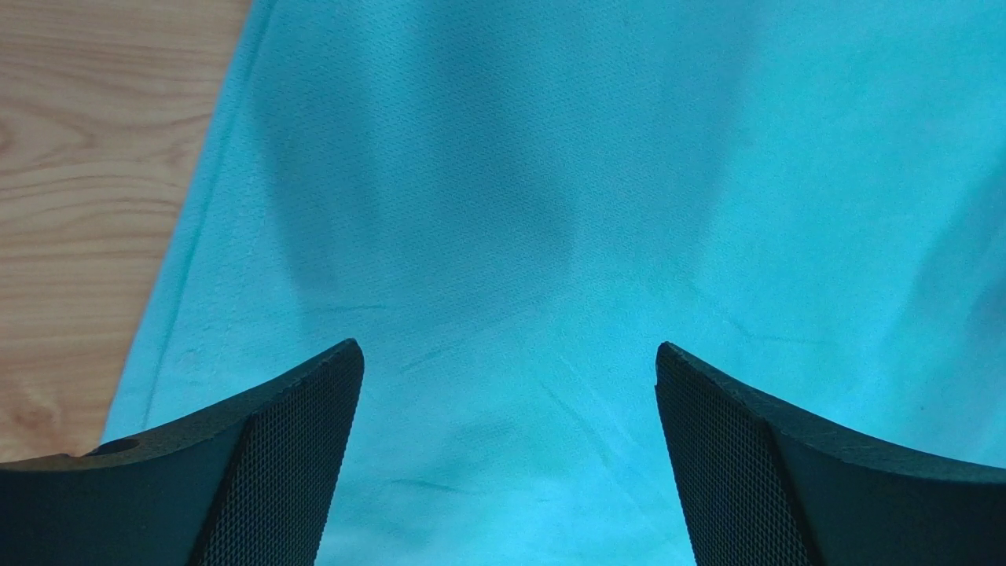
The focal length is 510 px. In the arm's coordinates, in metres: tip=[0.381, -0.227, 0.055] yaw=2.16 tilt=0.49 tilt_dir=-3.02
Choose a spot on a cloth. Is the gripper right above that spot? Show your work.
Cloth: at (525, 187)
Going straight down, the gripper lands at: (482, 294)
Offset right in the image: about 0.015 m
Offset up in the image: about 0.039 m
Image right, in the arm's axes = (cos(yaw), sin(yaw)) = (cos(2.16), sin(2.16)) = (-0.556, 0.831)
Image up, in the arm's axes = (-sin(yaw), cos(yaw)) = (-0.831, -0.556)
Move = offset right * image right + offset up * image up = 0.015 * (-0.556, 0.831) + 0.039 * (-0.831, -0.556) = (-0.041, -0.009) m
New position = tip + move = (0.381, -0.227) + (-0.041, -0.009) = (0.340, -0.236) m
Distance to move = sqrt((-0.041)^2 + (-0.009)^2) = 0.042 m
Lined up (within 0.02 m)? 0.042 >= 0.02, so no
